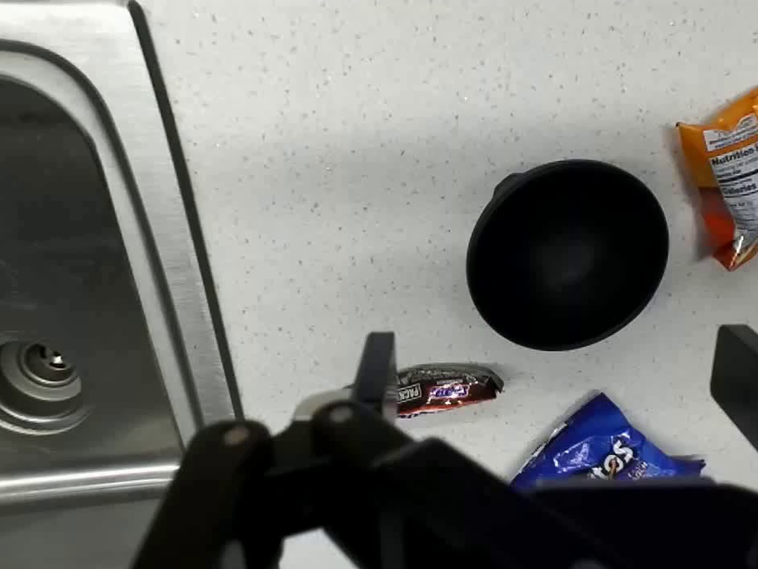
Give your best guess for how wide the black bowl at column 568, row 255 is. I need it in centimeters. Maybe 11.9 cm.
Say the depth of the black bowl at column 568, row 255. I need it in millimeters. About 376 mm from the camera.
